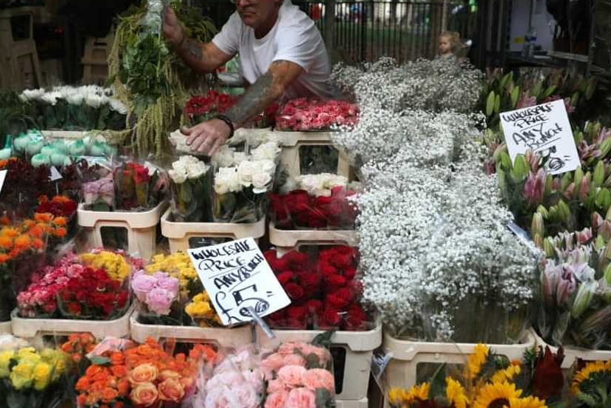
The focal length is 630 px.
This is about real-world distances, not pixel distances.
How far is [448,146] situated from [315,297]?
805 mm

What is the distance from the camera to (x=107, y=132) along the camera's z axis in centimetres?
263

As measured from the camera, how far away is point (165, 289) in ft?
5.49

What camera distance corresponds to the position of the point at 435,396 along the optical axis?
1.46 m

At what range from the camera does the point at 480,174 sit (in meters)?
2.09

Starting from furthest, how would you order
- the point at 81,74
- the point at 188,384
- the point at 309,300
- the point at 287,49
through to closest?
the point at 81,74, the point at 287,49, the point at 309,300, the point at 188,384

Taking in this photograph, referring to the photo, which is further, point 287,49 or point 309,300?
point 287,49

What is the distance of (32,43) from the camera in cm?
543

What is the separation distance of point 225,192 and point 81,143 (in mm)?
815

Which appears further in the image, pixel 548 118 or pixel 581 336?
pixel 548 118

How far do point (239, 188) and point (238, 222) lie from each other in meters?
0.12

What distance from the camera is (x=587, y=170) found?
7.49ft

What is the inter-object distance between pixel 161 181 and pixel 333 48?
6282 millimetres

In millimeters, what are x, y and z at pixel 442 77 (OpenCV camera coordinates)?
(599, -554, 2811)

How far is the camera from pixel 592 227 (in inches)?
76.5

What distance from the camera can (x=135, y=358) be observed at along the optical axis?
150 cm

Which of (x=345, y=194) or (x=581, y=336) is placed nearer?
(x=581, y=336)

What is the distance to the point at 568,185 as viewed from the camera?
6.87 ft

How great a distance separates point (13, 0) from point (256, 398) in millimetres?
4732

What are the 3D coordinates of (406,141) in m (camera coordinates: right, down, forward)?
(0.37, -0.23, 2.33)

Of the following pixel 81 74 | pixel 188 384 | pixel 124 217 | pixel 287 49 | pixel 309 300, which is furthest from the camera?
pixel 81 74

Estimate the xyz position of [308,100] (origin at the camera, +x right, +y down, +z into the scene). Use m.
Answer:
(0.01, -0.45, 2.76)

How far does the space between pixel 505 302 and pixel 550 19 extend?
3.31 m
